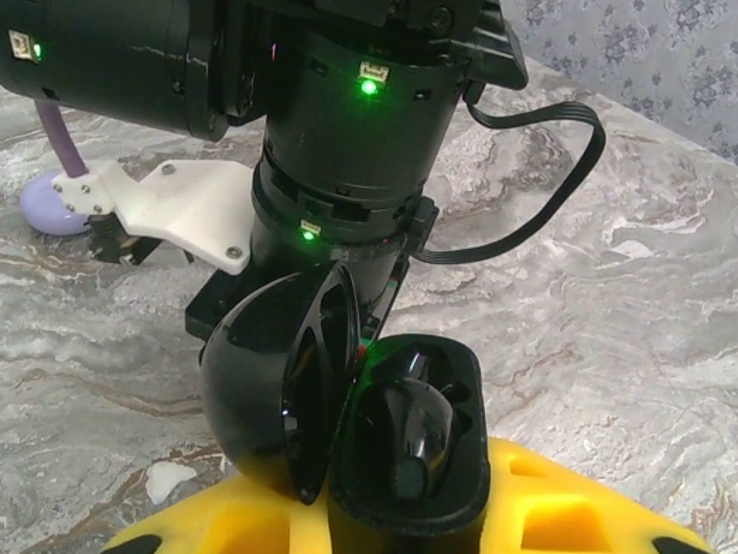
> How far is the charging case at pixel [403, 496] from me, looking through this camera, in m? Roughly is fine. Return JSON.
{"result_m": 0.06}
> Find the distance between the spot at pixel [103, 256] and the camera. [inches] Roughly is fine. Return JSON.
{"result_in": 9}
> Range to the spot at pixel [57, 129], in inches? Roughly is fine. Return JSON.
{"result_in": 8}
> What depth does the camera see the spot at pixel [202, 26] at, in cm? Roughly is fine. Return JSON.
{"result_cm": 14}
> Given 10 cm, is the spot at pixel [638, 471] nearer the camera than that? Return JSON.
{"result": false}
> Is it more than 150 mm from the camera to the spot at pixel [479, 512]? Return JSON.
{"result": false}
